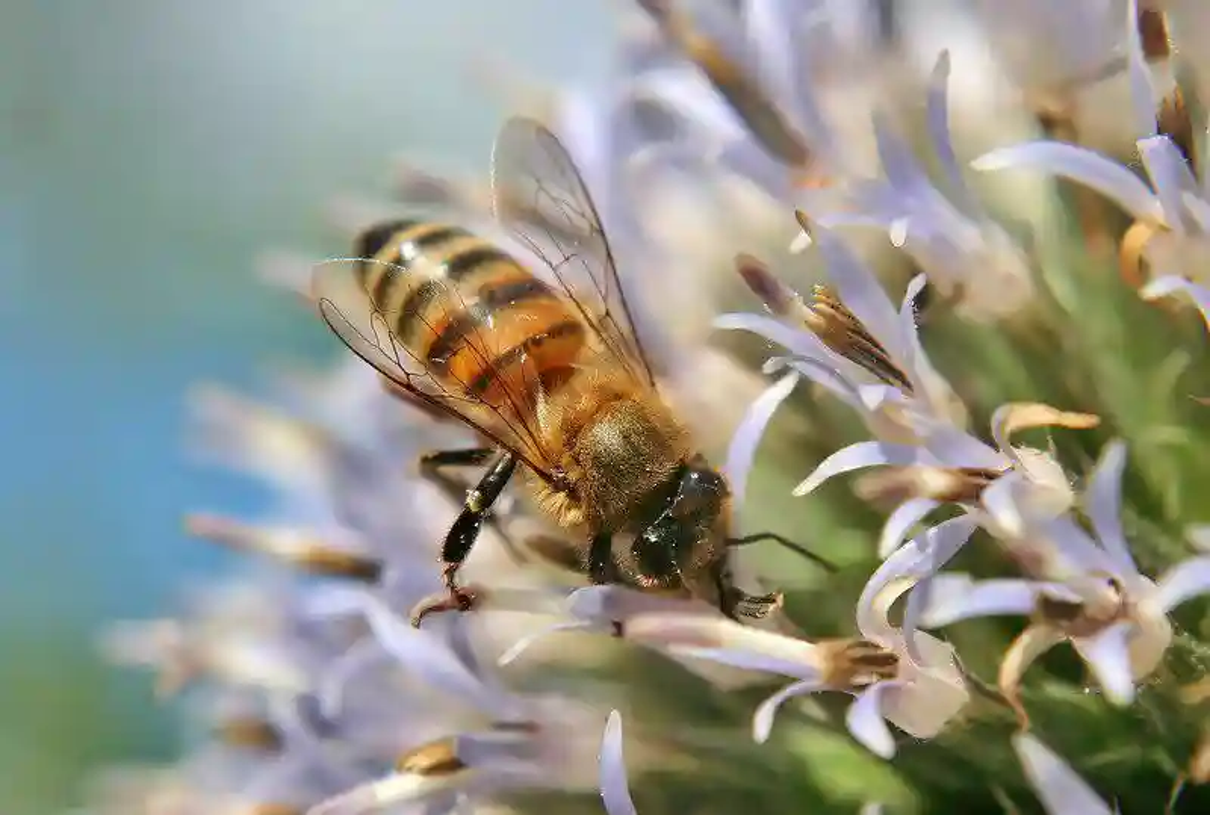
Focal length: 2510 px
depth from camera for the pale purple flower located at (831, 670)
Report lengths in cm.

Close to 5.8 centimetres.

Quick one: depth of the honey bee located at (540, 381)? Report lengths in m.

I'd say 0.065 metres.

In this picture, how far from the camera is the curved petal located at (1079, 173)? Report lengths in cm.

Depth: 5.9 centimetres.

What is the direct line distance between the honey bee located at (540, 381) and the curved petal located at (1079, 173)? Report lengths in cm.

Straight line: 1.5 centimetres.

